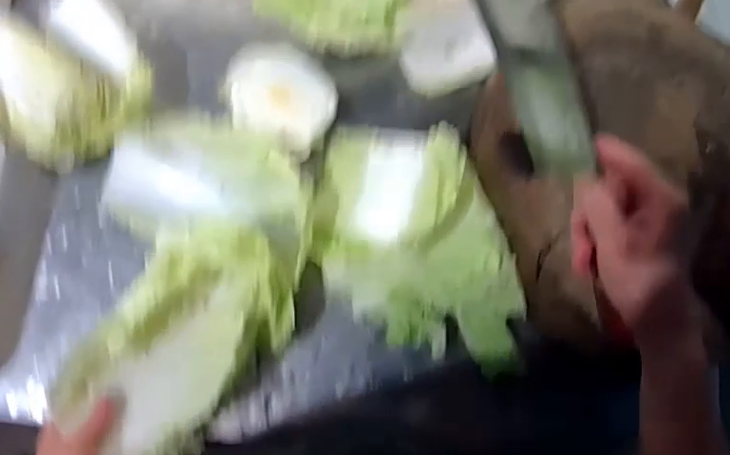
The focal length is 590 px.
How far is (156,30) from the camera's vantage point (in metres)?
0.62

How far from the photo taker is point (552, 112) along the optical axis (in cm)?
36.5

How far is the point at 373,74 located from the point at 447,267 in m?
0.24

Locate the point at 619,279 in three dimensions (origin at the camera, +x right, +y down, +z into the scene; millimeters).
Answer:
(152, 27, 320)

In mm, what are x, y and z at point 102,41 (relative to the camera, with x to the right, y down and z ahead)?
(-278, -212, 576)

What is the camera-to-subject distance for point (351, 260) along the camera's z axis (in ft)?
1.80

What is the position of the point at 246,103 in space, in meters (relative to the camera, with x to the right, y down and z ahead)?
(-0.114, -0.124, 0.565)

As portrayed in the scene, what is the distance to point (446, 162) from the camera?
54.4 centimetres

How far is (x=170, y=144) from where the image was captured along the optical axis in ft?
1.86

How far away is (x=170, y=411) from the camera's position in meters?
0.48

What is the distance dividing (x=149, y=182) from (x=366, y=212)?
21.8cm

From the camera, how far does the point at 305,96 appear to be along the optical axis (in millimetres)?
579

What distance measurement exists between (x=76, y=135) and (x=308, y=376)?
12.82 inches

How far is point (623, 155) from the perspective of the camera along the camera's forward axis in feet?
1.09

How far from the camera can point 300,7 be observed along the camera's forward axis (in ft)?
1.91
